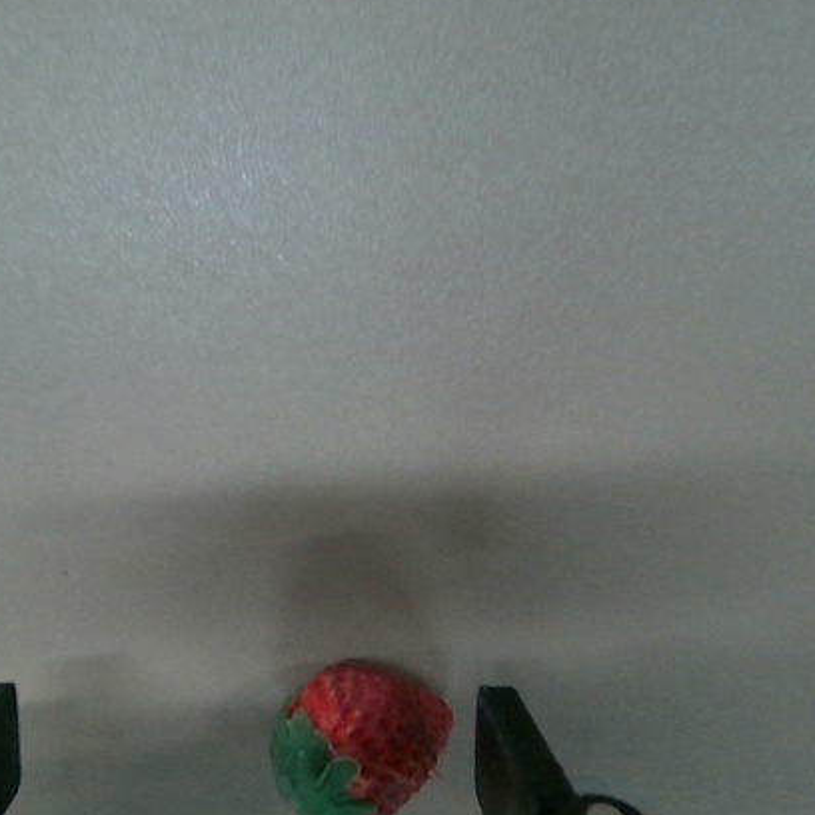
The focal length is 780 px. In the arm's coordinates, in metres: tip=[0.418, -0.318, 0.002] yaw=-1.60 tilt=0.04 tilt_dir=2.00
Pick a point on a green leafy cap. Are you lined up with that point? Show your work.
Green leafy cap: at (310, 770)
Where the gripper would land: (252, 685)
Offset right in the image: about 0.013 m
Offset up in the image: about -0.008 m
Image right, in the arm's axes = (cos(yaw), sin(yaw)) = (cos(-1.60), sin(-1.60)) = (-0.029, -1.000)
Image up, in the arm's axes = (-sin(yaw), cos(yaw)) = (1.000, -0.029)
Move = offset right * image right + offset up * image up = 0.013 * (-0.029, -1.000) + (-0.008) * (1.000, -0.029) = (-0.008, -0.013) m
Goal = tip + move = (0.418, -0.318) + (-0.008, -0.013) = (0.410, -0.331) m
Distance to move = sqrt((-0.008)^2 + (-0.013)^2) = 0.015 m
Lined up (within 0.02 m)? 0.015 < 0.02, so yes
